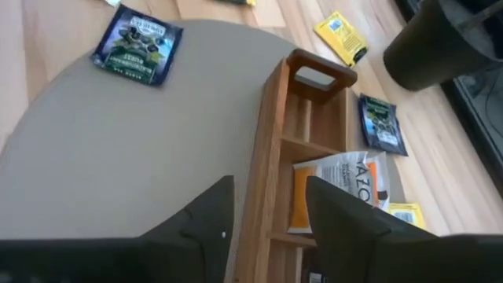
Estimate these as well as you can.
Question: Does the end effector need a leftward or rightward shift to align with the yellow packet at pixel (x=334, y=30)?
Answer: Right

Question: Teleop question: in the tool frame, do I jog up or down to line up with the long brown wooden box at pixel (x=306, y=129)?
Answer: Down

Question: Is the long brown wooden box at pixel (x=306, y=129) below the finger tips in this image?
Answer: No

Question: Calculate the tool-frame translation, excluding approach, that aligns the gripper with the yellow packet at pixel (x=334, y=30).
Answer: Right: 10.6cm, up: 7.8cm

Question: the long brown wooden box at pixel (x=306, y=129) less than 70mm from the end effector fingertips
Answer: No

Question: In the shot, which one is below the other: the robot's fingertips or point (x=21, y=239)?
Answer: Point (x=21, y=239)

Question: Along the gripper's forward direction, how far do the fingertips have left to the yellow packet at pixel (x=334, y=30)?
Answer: 29.0cm

